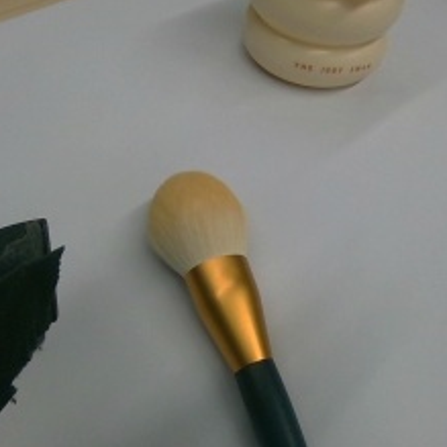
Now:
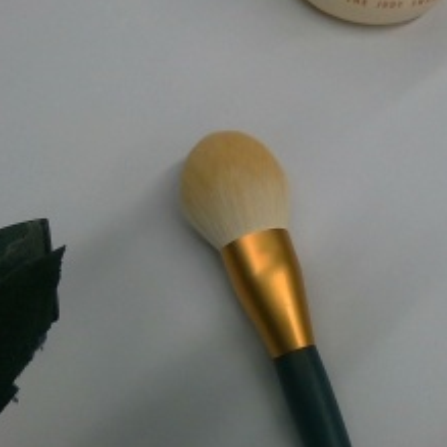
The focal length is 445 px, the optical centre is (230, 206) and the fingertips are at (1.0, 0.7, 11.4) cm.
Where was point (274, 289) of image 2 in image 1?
[234, 307]
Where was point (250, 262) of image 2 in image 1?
[211, 284]
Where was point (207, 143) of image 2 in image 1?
[172, 181]
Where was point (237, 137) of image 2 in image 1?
[200, 175]
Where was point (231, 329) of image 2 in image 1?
[195, 348]
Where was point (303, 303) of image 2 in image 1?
[260, 319]
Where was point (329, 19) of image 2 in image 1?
[281, 82]
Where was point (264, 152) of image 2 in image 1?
[224, 188]
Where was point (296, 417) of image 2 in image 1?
[256, 427]
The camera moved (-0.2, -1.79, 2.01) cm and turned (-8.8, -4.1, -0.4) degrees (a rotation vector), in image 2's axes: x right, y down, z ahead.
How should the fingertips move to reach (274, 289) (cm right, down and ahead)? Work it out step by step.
Same point in image 1: (234, 307)
Lens distortion: small
With the camera's turn undone = (234, 307) rotated by (8.8, 4.1, 0.4) degrees = (265, 237)
Disparity in y = 237 - 289 = -52 px
Pixels from centre = 237 - 206 = 31 px
Depth = (focal length * move down - pixels from centre * move ahead) / disparity = (445 * (-1.79) - 31 * 2.01) / (-52) = (-796.55 - 62.31) / (-52) = -858.86 / (-52) = 16.5 cm
Right of the camera = (x - centre x) * depth / focal length = (274 - 230) * 16.5 / 445 = 1.6 cm
Down from the camera = (y - centre y) * depth / focal length = (289 - 206) * 16.5 / 445 = 3.1 cm
Offset = (right, down, depth) - fingertips = (1.6, 3.1, 16.5) - (1.0, 0.7, 11.4) = (0.6, 2.4, 5.1) cm
If I closed now, would that point be between the fingertips? no
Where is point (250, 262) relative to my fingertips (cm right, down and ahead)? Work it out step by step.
Same point in image 1: (211, 284)
Lens distortion: small
With the camera's turn undone = (211, 284) rotated by (8.8, 4.1, 0.4) degrees = (243, 215)
Disparity in y = 215 - 262 = -47 px
Pixels from centre = 215 - 206 = 9 px
Depth = (focal length * move down - pixels from centre * move ahead) / disparity = (445 * (-1.79) - 9 * 2.01) / (-47) = (-796.55 - 18.09) / (-47) = -814.64 / (-47) = 17.3 cm
Right of the camera = (x - centre x) * depth / focal length = (250 - 230) * 17.3 / 445 = 0.8 cm
Down from the camera = (y - centre y) * depth / focal length = (262 - 206) * 17.3 / 445 = 2.2 cm
Offset = (right, down, depth) - fingertips = (0.8, 2.2, 17.3) - (1.0, 0.7, 11.4) = (-0.2, 1.5, 5.9) cm
If I closed now, would that point be between the fingertips? no
